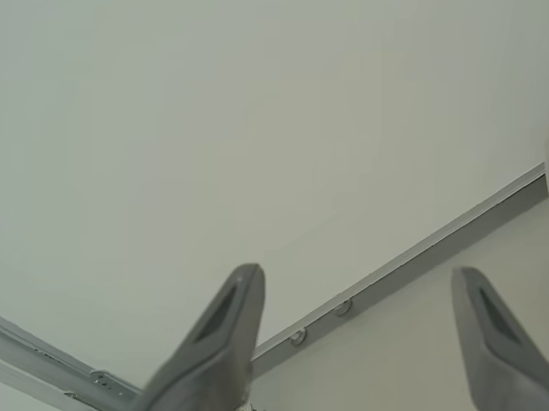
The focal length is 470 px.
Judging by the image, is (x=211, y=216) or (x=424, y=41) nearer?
(x=424, y=41)

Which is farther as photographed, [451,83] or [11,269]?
[11,269]

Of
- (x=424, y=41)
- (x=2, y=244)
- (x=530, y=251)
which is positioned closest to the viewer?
(x=424, y=41)

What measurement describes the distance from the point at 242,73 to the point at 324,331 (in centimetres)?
49.5

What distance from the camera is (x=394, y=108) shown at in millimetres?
612

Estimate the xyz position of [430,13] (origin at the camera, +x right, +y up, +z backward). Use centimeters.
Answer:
(18.4, 22.6, -55.2)

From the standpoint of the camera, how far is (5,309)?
2.640 feet

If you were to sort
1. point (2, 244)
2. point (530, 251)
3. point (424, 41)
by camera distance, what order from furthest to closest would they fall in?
point (2, 244) → point (530, 251) → point (424, 41)

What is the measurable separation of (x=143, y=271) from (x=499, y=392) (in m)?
0.73

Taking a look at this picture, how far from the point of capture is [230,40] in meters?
0.58

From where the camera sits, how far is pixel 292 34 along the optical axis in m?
0.57

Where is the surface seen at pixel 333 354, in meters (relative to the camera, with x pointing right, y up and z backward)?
(0.103, -0.263, -0.805)

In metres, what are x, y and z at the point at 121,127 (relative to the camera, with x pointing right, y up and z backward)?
(-0.191, 0.098, -0.638)

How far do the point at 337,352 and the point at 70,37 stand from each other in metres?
0.60

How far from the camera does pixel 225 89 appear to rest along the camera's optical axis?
608 millimetres

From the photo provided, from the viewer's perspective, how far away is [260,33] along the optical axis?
0.57 m

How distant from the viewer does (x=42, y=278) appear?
76.9 cm

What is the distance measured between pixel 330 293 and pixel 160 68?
0.42 meters

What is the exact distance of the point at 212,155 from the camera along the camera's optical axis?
0.65m

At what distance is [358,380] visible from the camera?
2.359ft

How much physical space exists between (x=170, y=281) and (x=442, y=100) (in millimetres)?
492

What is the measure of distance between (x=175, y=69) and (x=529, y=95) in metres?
0.45
